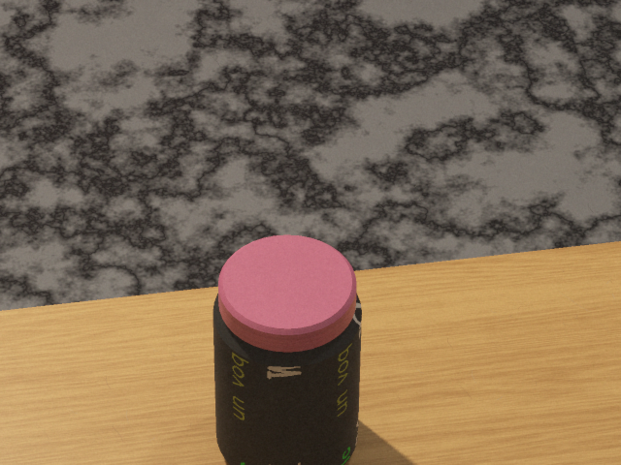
Q1. What's the range from the camera to the jar at (x=287, y=354)?
A: 187 cm B: 116 cm
A1. B

Q2. Which one is more in the foreground, the spot at pixel (x=355, y=288) or the spot at pixel (x=214, y=281)?
A: the spot at pixel (x=355, y=288) B: the spot at pixel (x=214, y=281)
A2. A

Q3. what's the gap in depth from the spot at pixel (x=317, y=412) to the spot at pixel (x=239, y=166)
A: 170 cm B: 107 cm
A3. B

Q4. How far is the spot at pixel (x=202, y=456) away from the jar at (x=287, y=354)?
A: 5 cm B: 10 cm
A4. B

Q5. The spot at pixel (x=214, y=281) from the spot at pixel (x=504, y=219), distance?
A: 42 cm B: 25 cm
A5. B

